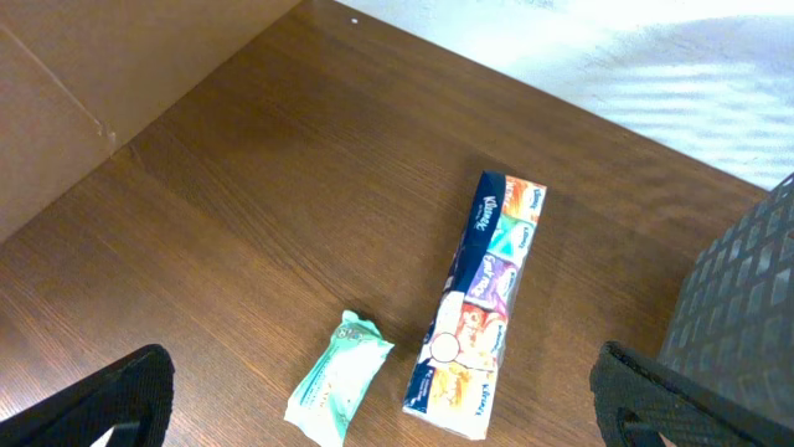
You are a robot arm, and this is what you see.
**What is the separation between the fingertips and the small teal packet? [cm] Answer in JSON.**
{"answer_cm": 29.9}

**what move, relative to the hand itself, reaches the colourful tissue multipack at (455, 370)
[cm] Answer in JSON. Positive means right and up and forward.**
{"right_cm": 5.2, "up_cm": -20.1, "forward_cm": 19.3}

